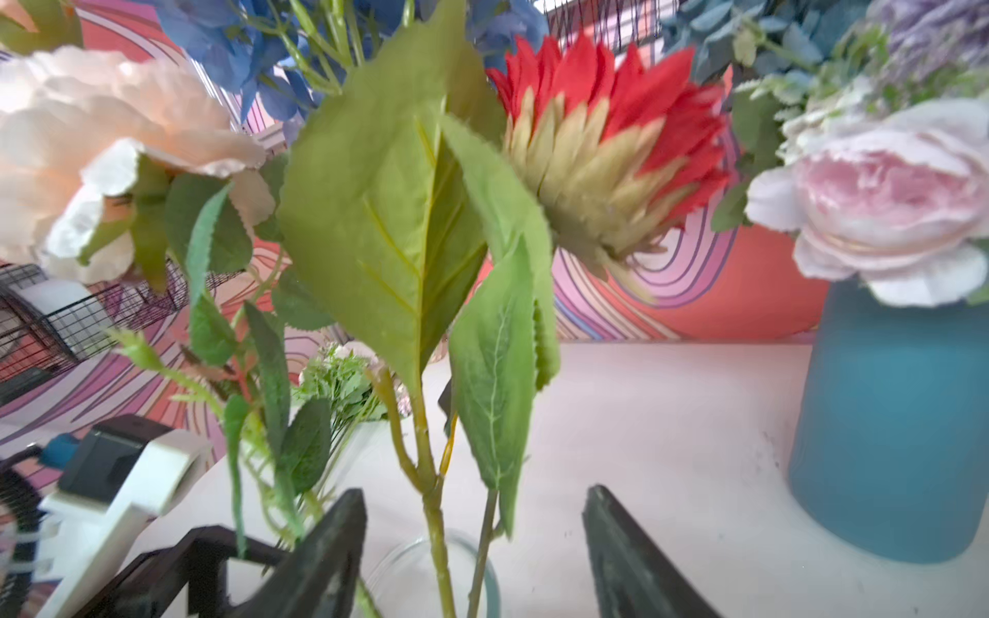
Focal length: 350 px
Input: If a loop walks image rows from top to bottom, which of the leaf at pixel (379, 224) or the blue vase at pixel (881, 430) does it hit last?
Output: the blue vase
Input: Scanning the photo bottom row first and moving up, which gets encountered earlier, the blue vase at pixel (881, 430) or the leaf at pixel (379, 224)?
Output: the blue vase
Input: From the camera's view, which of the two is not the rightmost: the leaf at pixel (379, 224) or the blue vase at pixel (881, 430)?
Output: the leaf
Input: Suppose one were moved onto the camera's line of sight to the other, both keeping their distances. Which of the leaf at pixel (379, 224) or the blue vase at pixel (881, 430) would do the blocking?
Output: the leaf
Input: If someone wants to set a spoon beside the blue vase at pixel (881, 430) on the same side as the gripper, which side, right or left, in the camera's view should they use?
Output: left
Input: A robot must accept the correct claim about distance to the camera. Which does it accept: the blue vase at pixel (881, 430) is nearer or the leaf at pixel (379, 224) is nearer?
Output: the leaf is nearer
